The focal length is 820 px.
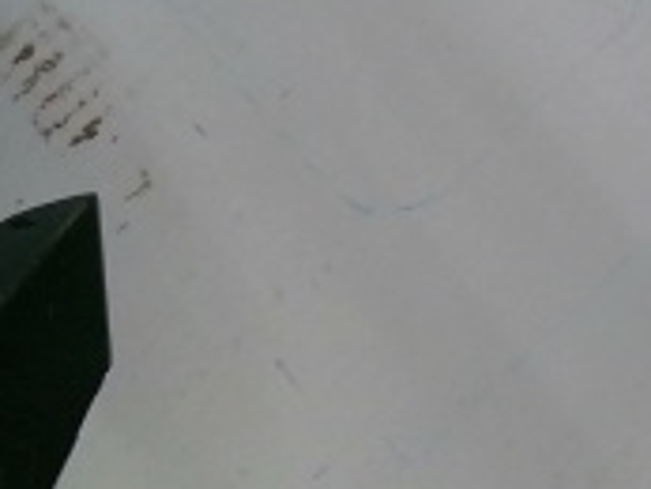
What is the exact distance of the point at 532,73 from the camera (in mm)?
352

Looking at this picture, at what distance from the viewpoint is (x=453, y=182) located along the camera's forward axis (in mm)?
344

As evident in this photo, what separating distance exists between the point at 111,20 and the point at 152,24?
1.8cm

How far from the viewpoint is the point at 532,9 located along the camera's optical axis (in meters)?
0.36

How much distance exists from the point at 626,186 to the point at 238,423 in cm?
18.8

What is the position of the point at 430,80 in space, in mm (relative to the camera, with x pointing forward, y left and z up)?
(350, -45, 71)

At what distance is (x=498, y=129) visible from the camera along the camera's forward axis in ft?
1.14

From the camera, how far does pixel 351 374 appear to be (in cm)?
33.1

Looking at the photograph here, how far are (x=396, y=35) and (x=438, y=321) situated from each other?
124 mm

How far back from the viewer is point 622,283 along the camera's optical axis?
1.115 ft

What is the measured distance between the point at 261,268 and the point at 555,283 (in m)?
0.12

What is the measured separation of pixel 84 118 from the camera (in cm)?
34.3

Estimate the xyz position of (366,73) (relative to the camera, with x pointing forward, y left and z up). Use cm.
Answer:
(35.0, -1.8, 7.4)

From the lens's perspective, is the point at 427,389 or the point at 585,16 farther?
the point at 585,16

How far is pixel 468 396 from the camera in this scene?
33.1 centimetres

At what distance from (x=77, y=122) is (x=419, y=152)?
146mm

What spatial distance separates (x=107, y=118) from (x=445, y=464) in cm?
19.8

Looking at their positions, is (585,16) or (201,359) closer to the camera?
(201,359)

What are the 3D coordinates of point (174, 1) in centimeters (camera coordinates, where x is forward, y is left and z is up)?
(35.2, 6.6, 10.7)

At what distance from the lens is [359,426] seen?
329mm

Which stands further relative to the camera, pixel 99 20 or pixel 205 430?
pixel 99 20
